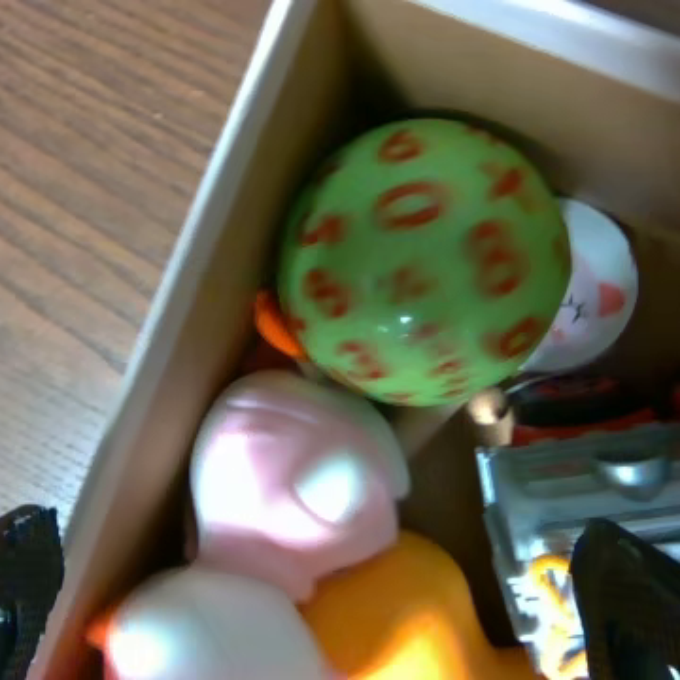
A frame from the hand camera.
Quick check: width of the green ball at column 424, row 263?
6.1 centimetres
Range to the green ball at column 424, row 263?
12.3 centimetres
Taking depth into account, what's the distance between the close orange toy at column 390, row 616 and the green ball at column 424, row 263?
8.2 centimetres
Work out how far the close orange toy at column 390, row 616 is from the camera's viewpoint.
14.1 centimetres
